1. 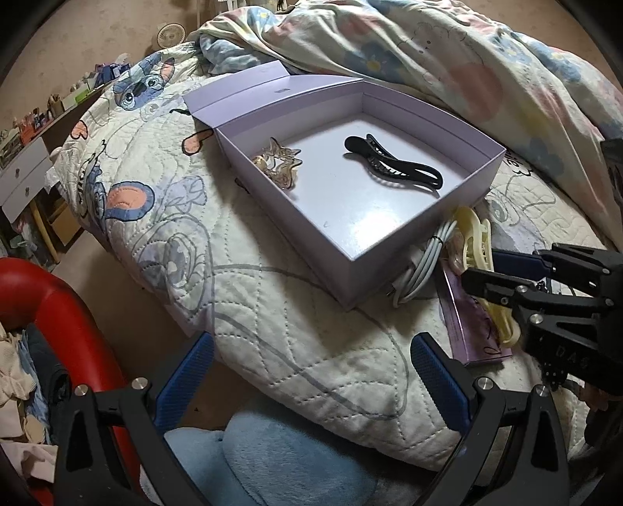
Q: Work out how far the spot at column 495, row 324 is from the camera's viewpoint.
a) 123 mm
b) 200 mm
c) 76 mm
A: a) 123 mm
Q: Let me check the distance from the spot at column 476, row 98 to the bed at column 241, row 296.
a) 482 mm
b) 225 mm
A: a) 482 mm
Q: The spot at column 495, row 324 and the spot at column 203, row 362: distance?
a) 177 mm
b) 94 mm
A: a) 177 mm
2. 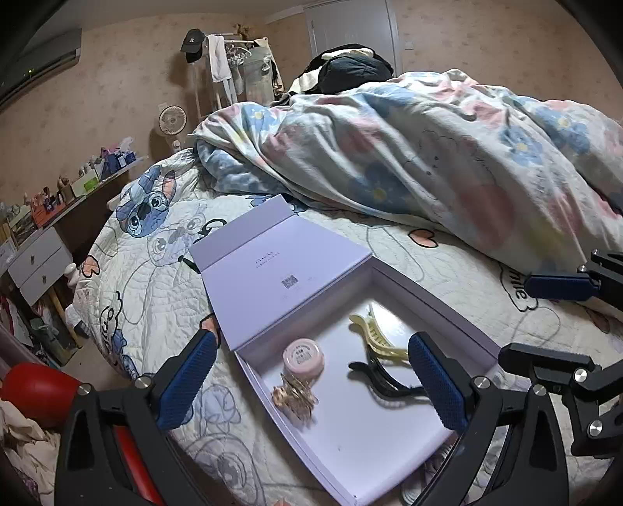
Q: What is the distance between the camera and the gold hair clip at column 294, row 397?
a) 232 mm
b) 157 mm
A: a) 232 mm
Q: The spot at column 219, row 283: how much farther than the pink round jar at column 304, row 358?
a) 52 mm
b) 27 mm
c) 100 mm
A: c) 100 mm
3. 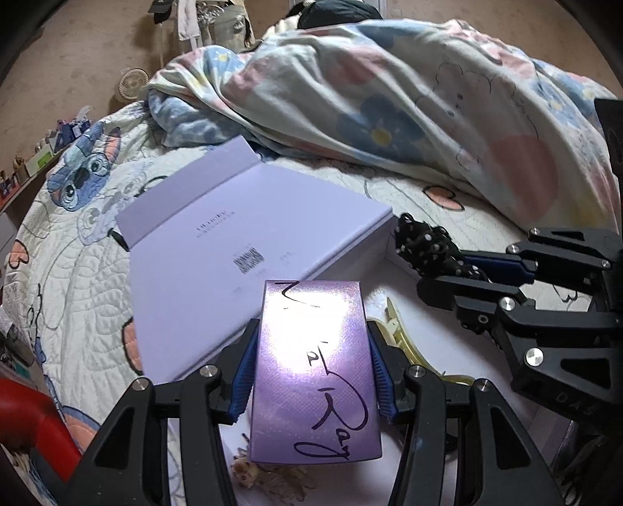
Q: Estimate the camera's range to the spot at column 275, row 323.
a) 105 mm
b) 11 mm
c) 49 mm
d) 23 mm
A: a) 105 mm
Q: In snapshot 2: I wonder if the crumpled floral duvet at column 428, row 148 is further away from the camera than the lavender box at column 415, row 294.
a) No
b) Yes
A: b) Yes
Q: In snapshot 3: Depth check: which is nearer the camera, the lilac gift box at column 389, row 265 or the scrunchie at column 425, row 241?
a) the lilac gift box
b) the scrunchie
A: b) the scrunchie
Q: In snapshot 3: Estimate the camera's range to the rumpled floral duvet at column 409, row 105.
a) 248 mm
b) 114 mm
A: a) 248 mm
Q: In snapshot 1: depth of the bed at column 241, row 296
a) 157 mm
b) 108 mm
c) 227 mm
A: a) 157 mm
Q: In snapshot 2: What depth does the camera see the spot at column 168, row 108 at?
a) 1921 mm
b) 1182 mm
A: b) 1182 mm
